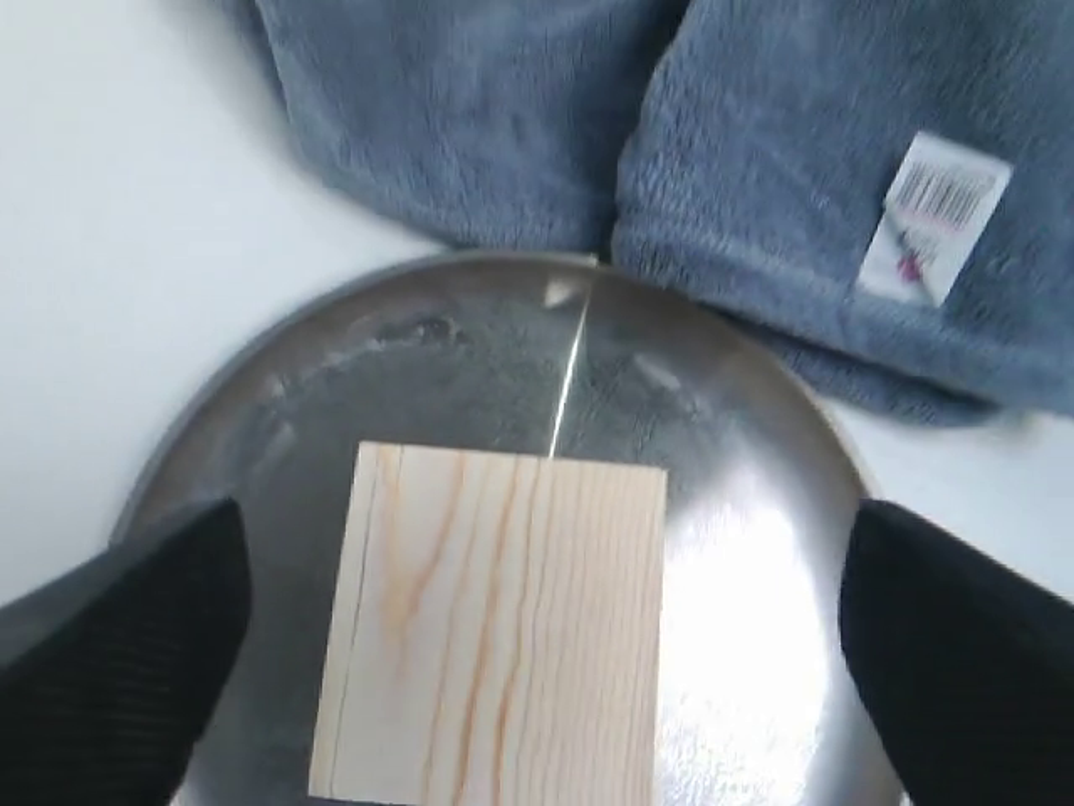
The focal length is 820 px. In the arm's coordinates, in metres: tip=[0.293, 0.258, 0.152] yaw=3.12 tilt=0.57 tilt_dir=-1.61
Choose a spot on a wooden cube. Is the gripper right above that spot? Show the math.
Wooden cube: at (495, 622)
Where the gripper would land: (531, 582)
Gap right in the image ≈ -0.008 m
Gap up in the image ≈ -0.008 m
Image right, in the arm's axes = (cos(yaw), sin(yaw)) = (cos(3.12), sin(3.12)) = (-1.000, 0.022)
Image up, in the arm's axes = (-sin(yaw), cos(yaw)) = (-0.022, -1.000)
Move = gap right · image right + gap up · image up = -0.008 · (-1.000, 0.022) + (-0.008) · (-0.022, -1.000) = (0.008, 0.008) m
New position = tip + move = (0.293, 0.258) + (0.008, 0.008) = (0.301, 0.266) m
Length of the move = √(0.008² + 0.008²) = 0.011 m
Lined up (within 0.02 m)? 0.011 < 0.02, so yes
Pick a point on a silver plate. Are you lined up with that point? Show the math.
Silver plate: at (403, 361)
Where the gripper would land: (531, 582)
Gap right in the image ≈ -0.044 m
Gap up in the image ≈ 0.072 m
Image right, in the arm's axes = (cos(yaw), sin(yaw)) = (cos(3.12), sin(3.12)) = (-1.000, 0.022)
Image up, in the arm's axes = (-sin(yaw), cos(yaw)) = (-0.022, -1.000)
Move = gap right · image right + gap up · image up = -0.044 · (-1.000, 0.022) + 0.072 · (-0.022, -1.000) = (0.042, -0.073) m
New position = tip + move = (0.293, 0.258) + (0.042, -0.073) = (0.335, 0.185) m
Length of the move = √(0.042² + (-0.073)²) = 0.084 m
Lined up (within 0.02 m)? 0.084 ≥ 0.02, so no
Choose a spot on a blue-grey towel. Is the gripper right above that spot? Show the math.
Blue-grey towel: at (755, 202)
Where the gripper would land: (531, 582)
Gap right in the image ≈ 0.069 m
Gap up in the image ≈ 0.114 m
Image right, in the arm's axes = (cos(yaw), sin(yaw)) = (cos(3.12), sin(3.12)) = (-1.000, 0.022)
Image up, in the arm's axes = (-sin(yaw), cos(yaw)) = (-0.022, -1.000)
Move = gap right · image right + gap up · image up = 0.069 · (-1.000, 0.022) + 0.114 · (-0.022, -1.000) = (-0.072, -0.112) m
New position = tip + move = (0.293, 0.258) + (-0.072, -0.112) = (0.221, 0.146) m
Length of the move = √((-0.072)² + (-0.112)²) = 0.133 m
Lined up (within 0.02 m)? 0.133 ≥ 0.02, so no
